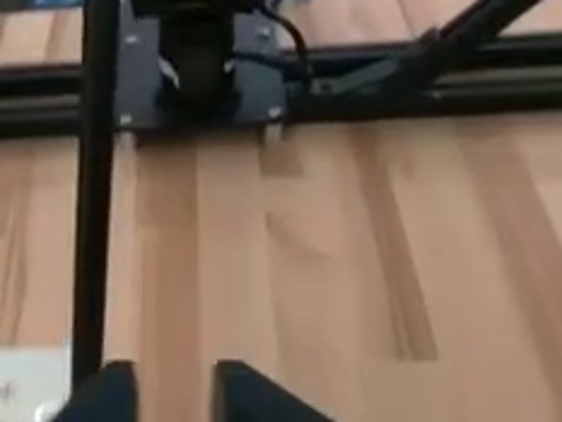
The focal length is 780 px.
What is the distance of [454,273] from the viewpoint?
51.8 cm

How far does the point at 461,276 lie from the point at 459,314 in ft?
0.10

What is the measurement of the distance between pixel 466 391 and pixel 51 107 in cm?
37.2

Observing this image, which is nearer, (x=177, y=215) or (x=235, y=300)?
(x=235, y=300)

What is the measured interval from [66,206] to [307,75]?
0.21 metres

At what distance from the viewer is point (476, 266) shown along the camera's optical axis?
0.52 m

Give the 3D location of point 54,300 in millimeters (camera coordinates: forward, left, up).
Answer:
(485, 145, -57)

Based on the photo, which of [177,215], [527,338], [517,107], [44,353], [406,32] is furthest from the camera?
[406,32]

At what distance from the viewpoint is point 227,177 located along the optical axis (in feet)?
1.89

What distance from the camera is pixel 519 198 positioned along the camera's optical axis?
0.57 meters

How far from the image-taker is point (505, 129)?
62.8 centimetres

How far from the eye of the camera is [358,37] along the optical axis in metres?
0.70

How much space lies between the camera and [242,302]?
491 millimetres

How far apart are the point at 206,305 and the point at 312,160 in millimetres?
157

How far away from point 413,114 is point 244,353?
25.8cm

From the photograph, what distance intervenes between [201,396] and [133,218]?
15.6 centimetres

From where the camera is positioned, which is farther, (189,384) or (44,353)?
(189,384)

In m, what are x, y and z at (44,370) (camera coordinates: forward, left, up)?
(0.258, 0.081, -0.055)

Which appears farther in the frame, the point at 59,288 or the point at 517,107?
the point at 517,107

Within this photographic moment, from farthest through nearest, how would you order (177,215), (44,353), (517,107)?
(517,107)
(177,215)
(44,353)

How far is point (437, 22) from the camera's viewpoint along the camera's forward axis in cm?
72.6

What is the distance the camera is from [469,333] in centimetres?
48.3

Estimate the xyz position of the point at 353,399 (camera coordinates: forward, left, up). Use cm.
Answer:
(44.4, -3.8, -10.4)
